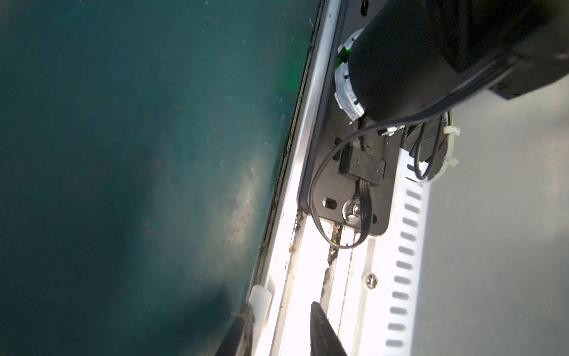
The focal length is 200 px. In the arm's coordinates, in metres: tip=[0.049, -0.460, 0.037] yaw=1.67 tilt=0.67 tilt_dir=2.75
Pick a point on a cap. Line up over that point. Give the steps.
Cap: at (260, 298)
Where the gripper would land: (269, 287)
Error right in the picture ~ -0.006 m
Error up in the picture ~ -0.004 m
Picture right, in the arm's axes = (cos(yaw), sin(yaw)) = (cos(1.67), sin(1.67)) = (-0.099, 0.995)
Picture up, in the arm's axes = (-sin(yaw), cos(yaw)) = (-0.995, -0.099)
Move = error right * picture right + error up * picture up = -0.006 * (-0.099, 0.995) + (-0.004) * (-0.995, -0.099) = (0.005, -0.006) m
Target = tip + move = (0.049, -0.460) + (0.005, -0.006) = (0.054, -0.466) m
Length of the move = sqrt(0.005**2 + (-0.006)**2) = 0.008 m
Already lined up (within 0.02 m)? 0.008 < 0.02, so yes
